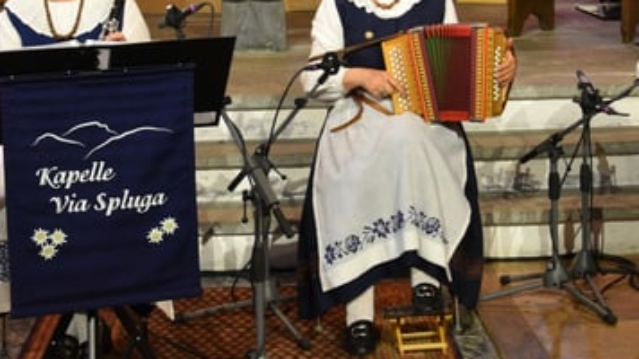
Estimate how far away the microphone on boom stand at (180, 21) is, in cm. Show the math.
Edges: (164, 10), (211, 10)
Physical span ≈ 13.5 cm
Span in pixels = 211 - 164 = 47 px
Focal length ≈ 1490 px
Depth = focal length × physical span / span in pixels = 1490 × 13.5 / 47 = 428.0 cm
